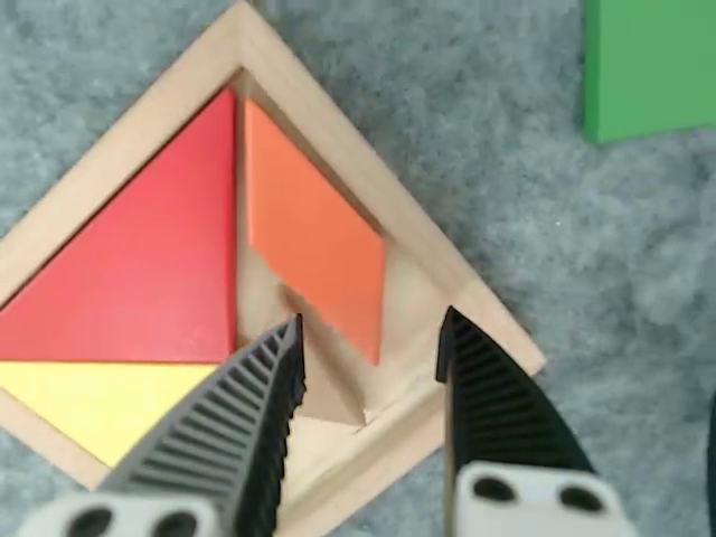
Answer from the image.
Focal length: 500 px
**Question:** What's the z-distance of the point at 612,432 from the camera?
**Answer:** Maybe 5.9 in.

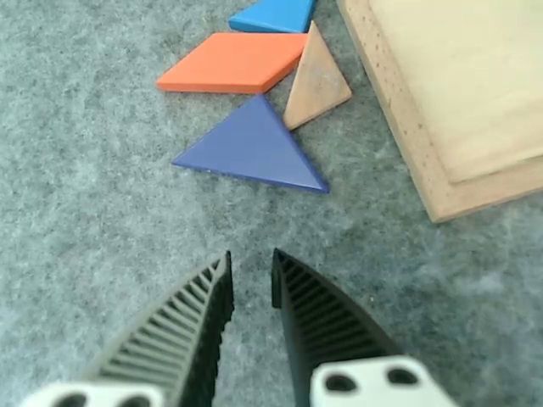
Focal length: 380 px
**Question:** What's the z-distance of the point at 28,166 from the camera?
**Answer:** Maybe 7.2 in.

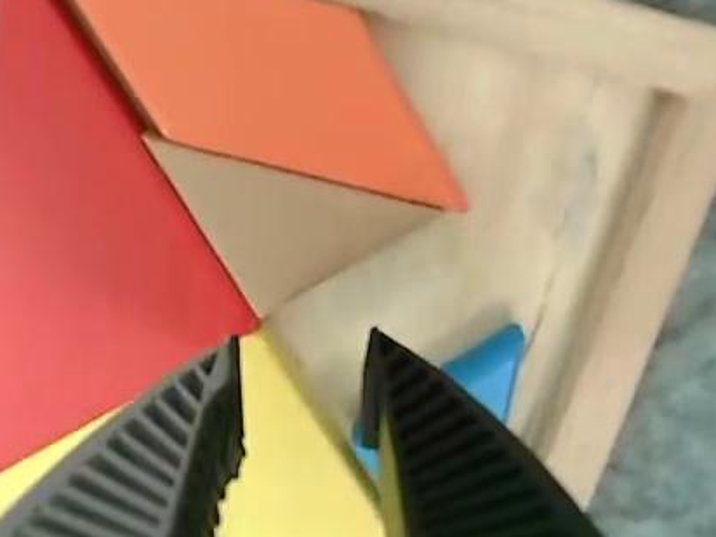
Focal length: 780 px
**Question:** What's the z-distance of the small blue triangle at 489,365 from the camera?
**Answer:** Maybe 5.2 in.

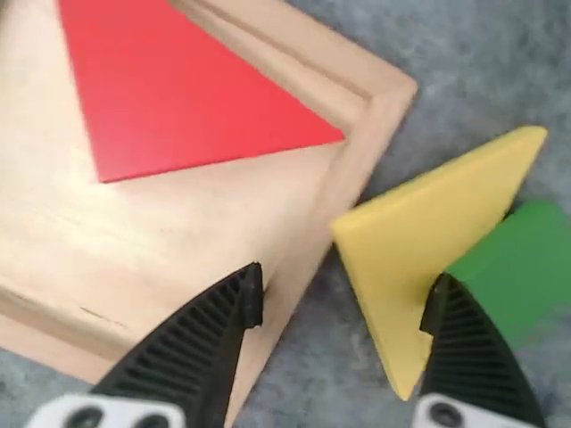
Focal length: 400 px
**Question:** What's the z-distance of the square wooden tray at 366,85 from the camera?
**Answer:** Maybe 4.4 in.

